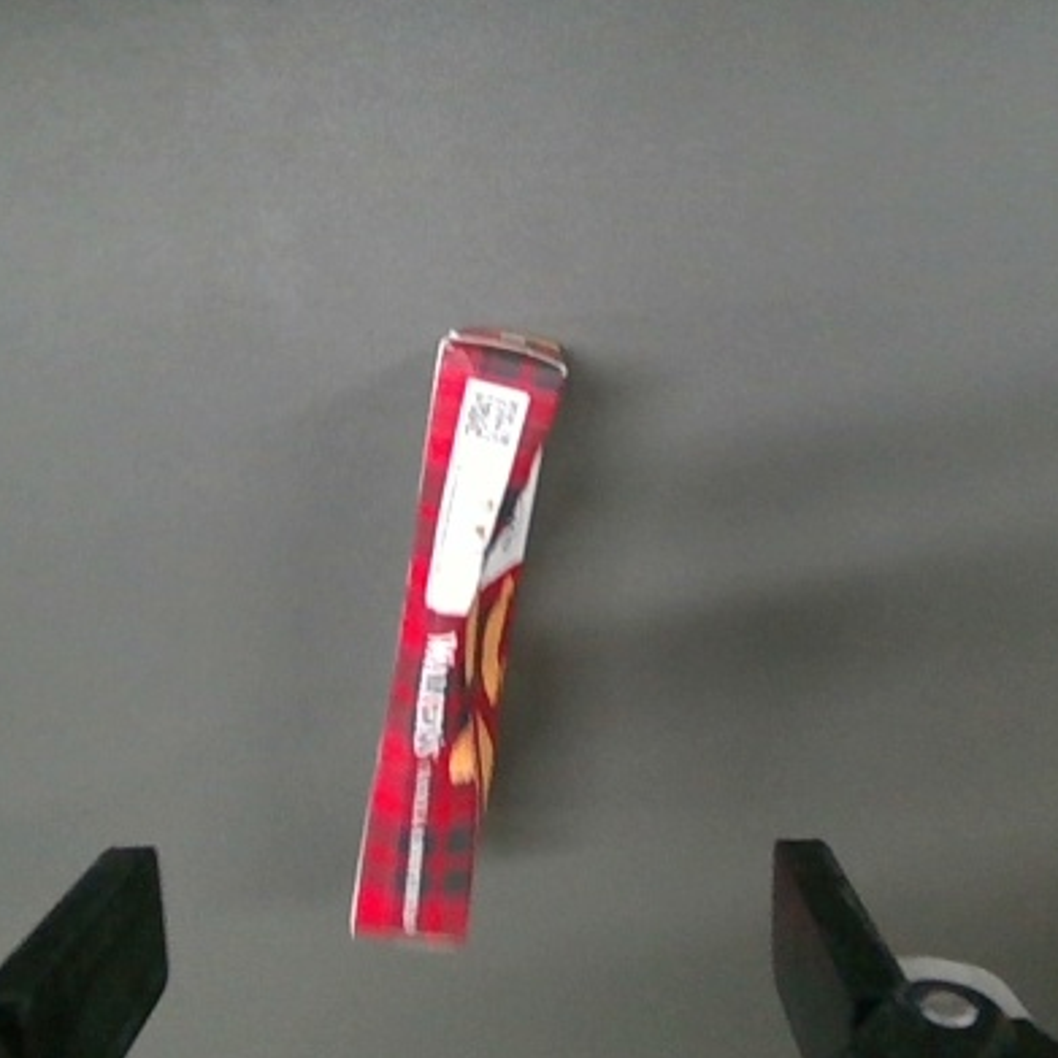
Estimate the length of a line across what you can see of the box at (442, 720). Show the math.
Actual span ~ 21.0 cm
Opposite edges: (406, 936), (507, 335)
Span in pixels = sqrt((507 - 406)**2 + (936 - 335)**2) = 609 px
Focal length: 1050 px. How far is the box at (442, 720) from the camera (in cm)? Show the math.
Distance from the camera = focal length * actual span / span in pixels = 1050 * 21.0 / 609 = 36.2 cm
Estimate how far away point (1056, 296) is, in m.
0.415
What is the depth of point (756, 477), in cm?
43.1
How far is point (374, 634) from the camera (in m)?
0.445
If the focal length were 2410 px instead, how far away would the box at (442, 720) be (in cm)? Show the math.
Distance from the camera = focal length * actual span / span in pixels = 2410 * 21.0 / 609 = 83.1 cm
